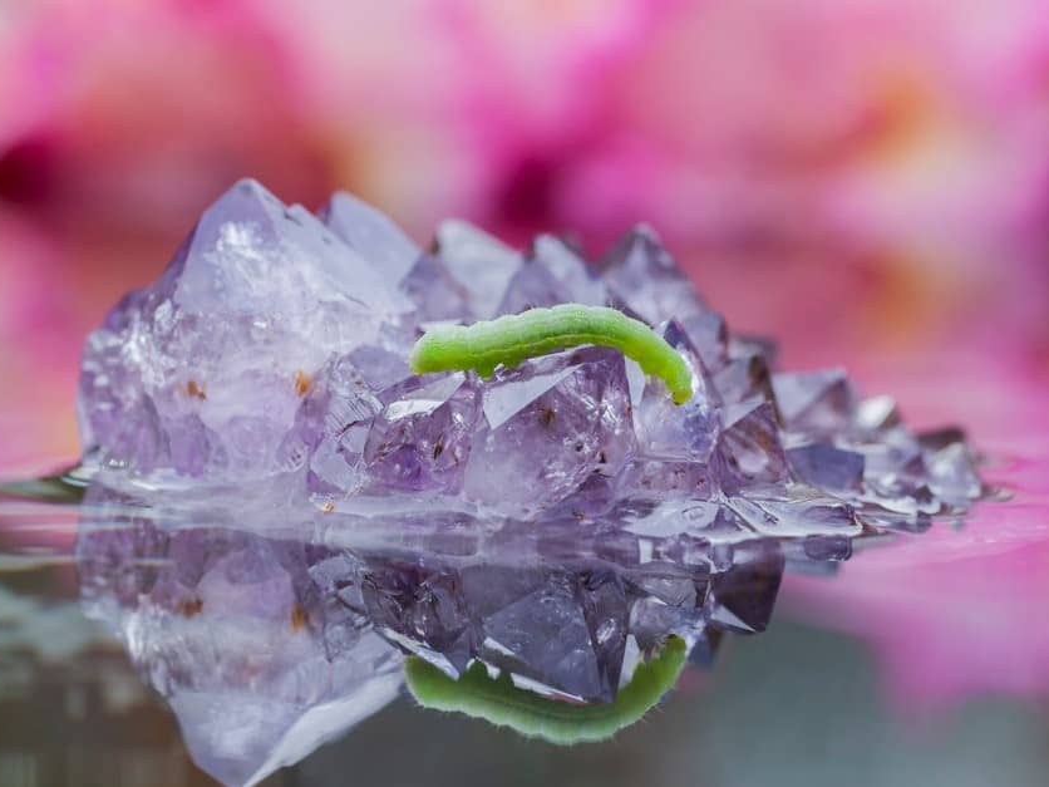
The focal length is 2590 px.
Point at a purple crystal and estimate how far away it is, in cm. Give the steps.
Position in the image: (448, 475)
Endpoints: (94, 482), (975, 467)
Apparent span = √((975 − 94)² + (482 − 467)²) = 881 px
Physical span ≈ 7.3 cm
Distance from the camera = focal length × physical span ÷ apparent span = 2590 × 7.3 ÷ 881 = 21.5 cm
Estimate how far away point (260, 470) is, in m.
0.224
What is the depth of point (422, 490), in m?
0.215
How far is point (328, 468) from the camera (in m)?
0.215
